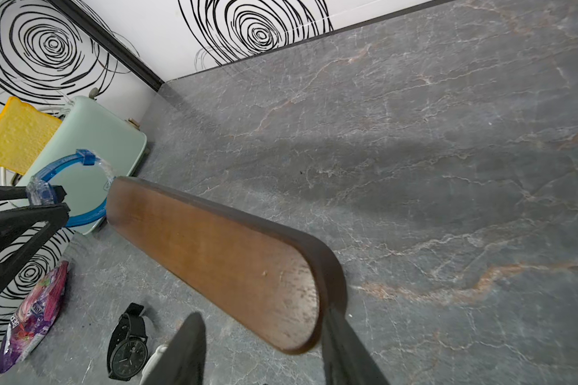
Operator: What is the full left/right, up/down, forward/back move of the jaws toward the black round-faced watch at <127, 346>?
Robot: 16.3 cm left, then 25.7 cm down, then 15.5 cm forward
